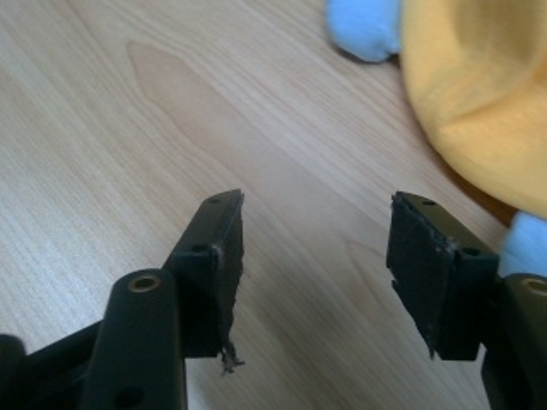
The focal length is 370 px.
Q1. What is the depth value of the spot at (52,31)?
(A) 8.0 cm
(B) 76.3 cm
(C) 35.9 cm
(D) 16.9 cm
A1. D

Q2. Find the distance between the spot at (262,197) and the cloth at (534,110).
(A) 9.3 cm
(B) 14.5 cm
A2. A

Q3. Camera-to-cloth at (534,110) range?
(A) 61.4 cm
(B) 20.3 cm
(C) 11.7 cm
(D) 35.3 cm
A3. C

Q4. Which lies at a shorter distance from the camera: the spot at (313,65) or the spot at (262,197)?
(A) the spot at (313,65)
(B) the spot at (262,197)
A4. B

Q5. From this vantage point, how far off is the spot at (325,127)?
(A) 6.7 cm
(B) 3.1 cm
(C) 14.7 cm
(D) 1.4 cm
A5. C

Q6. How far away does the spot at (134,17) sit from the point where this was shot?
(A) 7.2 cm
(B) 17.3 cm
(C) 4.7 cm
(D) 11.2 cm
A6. B

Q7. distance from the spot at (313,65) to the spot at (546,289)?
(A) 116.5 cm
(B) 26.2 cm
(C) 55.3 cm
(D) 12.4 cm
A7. D

